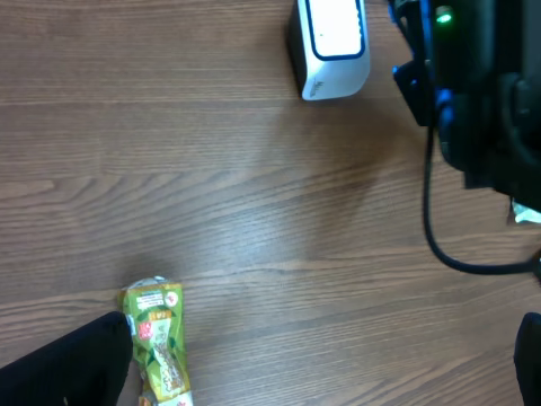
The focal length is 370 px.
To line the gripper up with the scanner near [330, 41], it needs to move 1.6 cm right.
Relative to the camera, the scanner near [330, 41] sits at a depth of 44.9 cm.
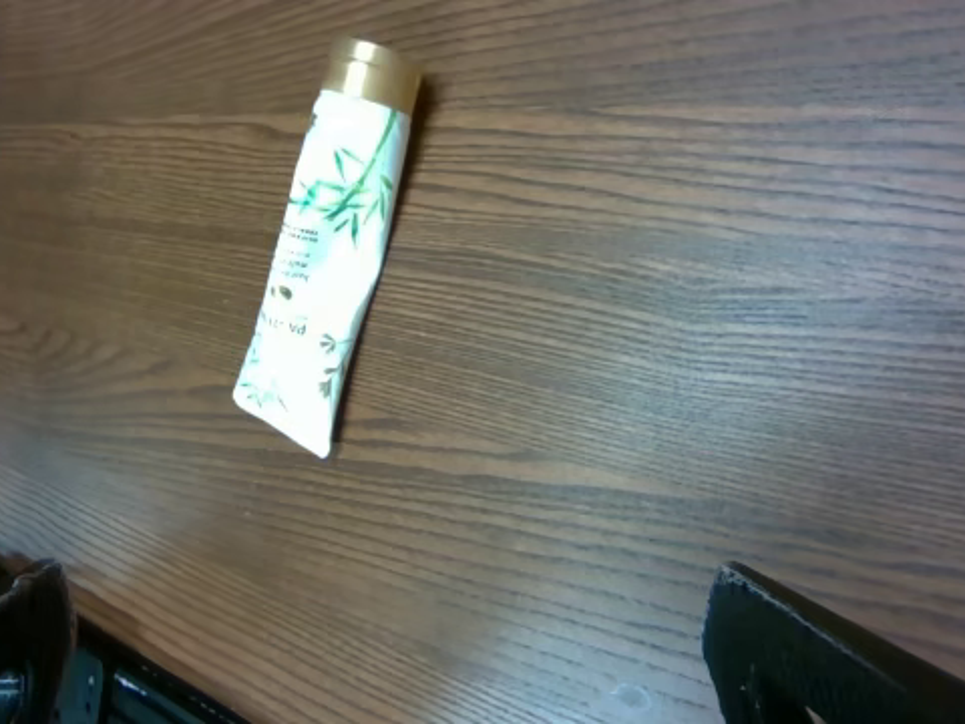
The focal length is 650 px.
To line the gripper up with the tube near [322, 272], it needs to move 3.5 cm left.
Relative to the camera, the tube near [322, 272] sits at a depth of 34.1 cm.
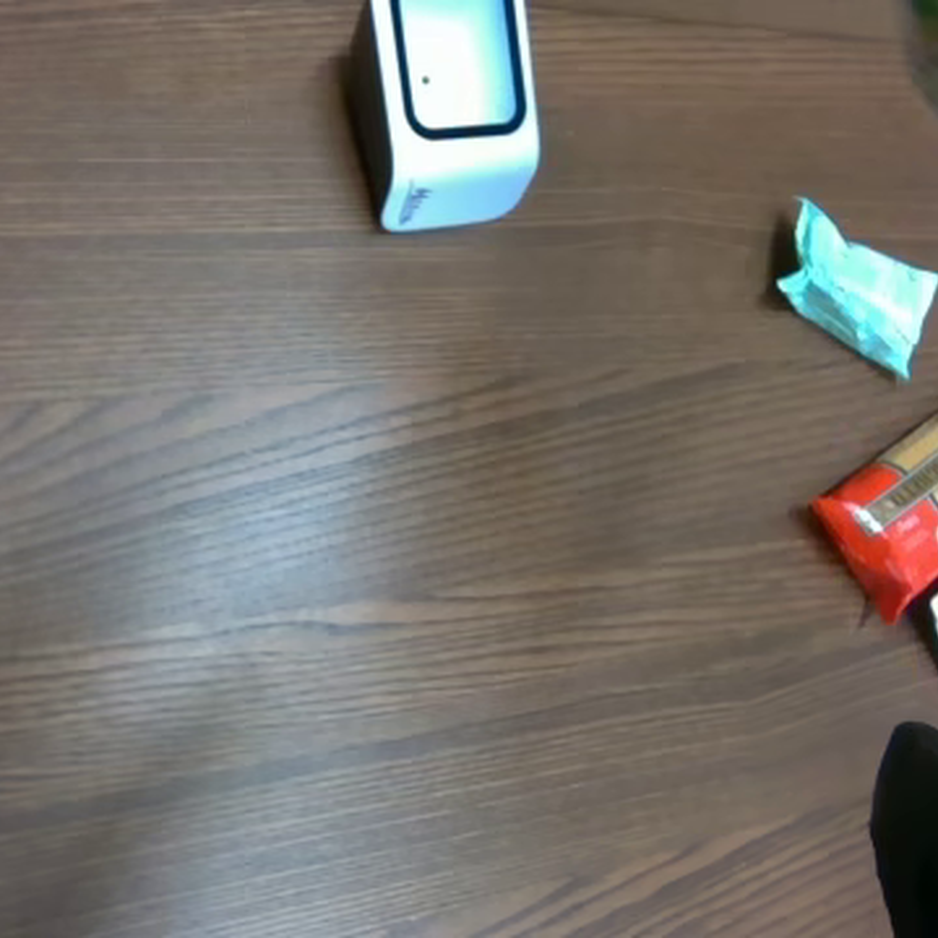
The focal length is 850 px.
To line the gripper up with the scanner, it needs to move 1.9 cm right.
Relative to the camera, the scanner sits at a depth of 44.9 cm.
